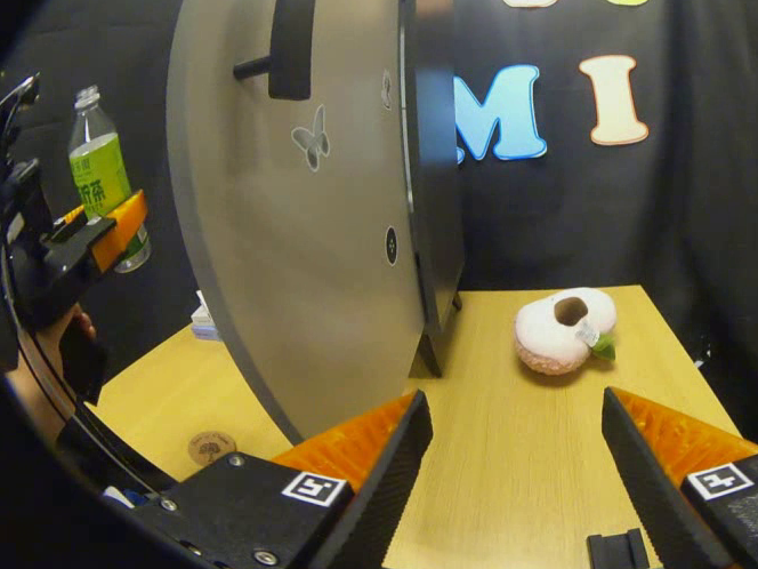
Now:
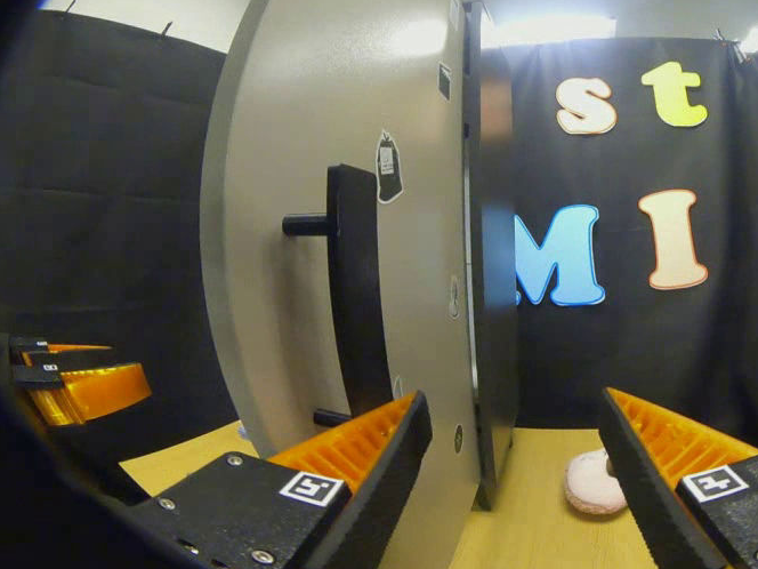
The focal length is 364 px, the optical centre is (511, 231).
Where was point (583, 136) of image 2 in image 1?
[526, 8]
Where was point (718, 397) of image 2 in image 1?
[667, 259]
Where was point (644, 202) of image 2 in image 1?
[585, 65]
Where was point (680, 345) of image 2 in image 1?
[625, 201]
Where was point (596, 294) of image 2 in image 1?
[538, 147]
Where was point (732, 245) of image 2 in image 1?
[673, 108]
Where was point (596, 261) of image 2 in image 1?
[537, 115]
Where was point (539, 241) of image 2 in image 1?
[480, 99]
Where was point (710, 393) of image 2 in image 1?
[658, 253]
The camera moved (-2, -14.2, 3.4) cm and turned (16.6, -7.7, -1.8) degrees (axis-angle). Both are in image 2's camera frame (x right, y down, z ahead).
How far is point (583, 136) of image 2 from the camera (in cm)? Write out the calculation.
Same point in image 1: (526, 8)
Lens distortion: too large to triangulate
Depth ≈ 98.0 cm
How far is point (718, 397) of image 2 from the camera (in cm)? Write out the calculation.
Same point in image 1: (667, 259)
Lens distortion: too large to triangulate
Depth ≈ 76.6 cm
